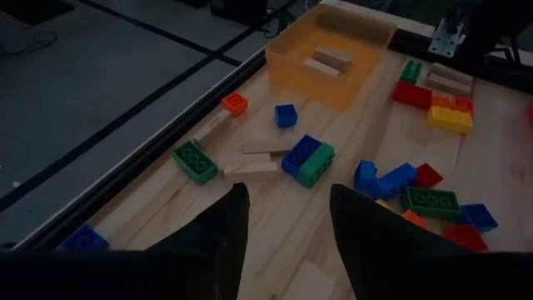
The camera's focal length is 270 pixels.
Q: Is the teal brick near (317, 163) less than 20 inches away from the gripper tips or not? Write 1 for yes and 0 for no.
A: 1
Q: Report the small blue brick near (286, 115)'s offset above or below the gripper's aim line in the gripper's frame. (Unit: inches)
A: 1.5 inches down
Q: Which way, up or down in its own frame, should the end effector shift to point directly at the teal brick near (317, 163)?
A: down
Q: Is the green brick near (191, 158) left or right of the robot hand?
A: left
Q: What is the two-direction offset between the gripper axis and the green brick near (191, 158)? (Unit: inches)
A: 4.7 inches left and 3.3 inches down
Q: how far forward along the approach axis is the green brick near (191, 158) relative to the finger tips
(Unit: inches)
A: 10.1 inches
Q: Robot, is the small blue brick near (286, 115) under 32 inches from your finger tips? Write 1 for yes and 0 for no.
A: 1
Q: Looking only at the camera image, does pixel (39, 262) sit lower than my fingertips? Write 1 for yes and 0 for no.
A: 1
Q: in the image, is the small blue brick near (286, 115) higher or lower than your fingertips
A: higher
